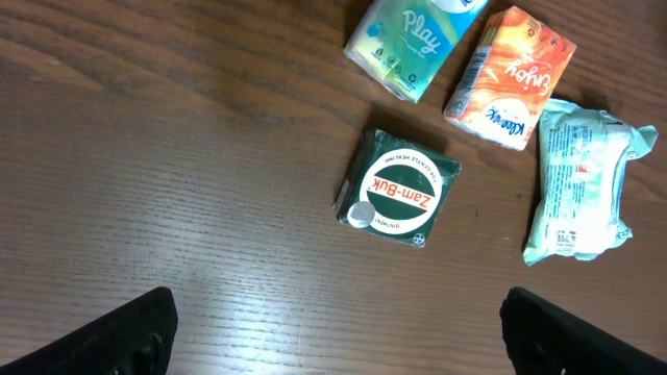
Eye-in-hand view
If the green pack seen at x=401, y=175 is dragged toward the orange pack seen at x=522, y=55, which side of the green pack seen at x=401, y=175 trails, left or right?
Left
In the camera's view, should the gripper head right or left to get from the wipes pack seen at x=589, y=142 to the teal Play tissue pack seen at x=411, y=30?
Left
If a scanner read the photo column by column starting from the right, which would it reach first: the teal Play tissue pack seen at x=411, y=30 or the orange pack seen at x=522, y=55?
The orange pack
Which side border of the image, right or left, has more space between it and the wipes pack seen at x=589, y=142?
Left
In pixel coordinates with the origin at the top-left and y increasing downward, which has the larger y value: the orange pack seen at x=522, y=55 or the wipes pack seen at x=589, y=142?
The wipes pack
